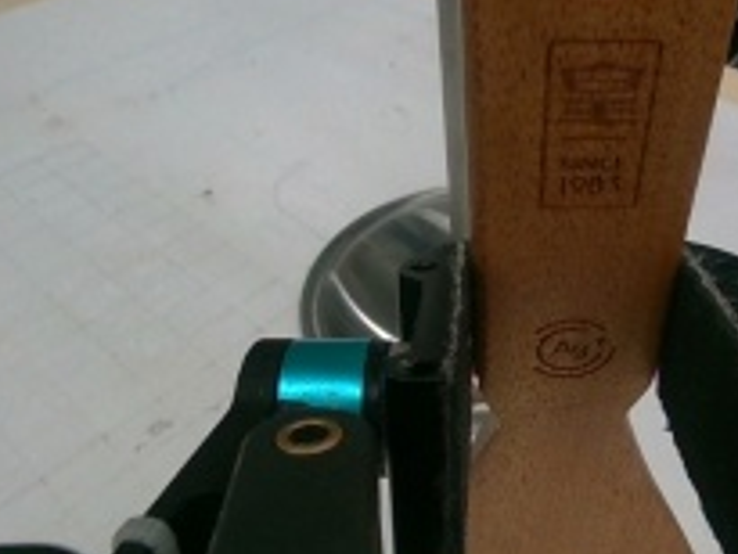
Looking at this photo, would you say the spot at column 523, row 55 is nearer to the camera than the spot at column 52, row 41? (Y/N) Y.
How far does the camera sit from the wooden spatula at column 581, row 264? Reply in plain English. It's roughly 0.087 m from the lens.
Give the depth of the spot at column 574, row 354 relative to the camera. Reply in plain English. Somewhere near 0.092 m.
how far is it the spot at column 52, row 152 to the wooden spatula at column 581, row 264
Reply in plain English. They're about 0.424 m apart.
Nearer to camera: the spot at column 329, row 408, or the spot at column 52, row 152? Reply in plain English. That would be the spot at column 329, row 408.
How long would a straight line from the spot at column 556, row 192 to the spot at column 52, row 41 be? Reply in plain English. The distance is about 0.558 m.
